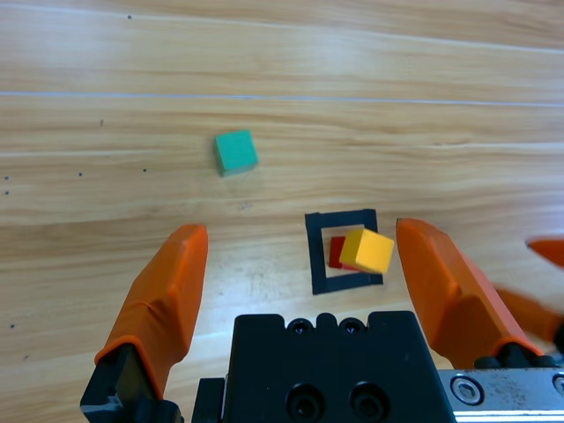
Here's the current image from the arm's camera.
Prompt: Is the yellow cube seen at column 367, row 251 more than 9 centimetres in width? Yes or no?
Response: No.

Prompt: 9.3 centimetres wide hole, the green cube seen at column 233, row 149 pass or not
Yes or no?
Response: Yes.

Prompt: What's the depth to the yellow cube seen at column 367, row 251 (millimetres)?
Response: It's about 376 millimetres away.

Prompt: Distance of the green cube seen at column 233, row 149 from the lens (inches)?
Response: That's 15.3 inches.

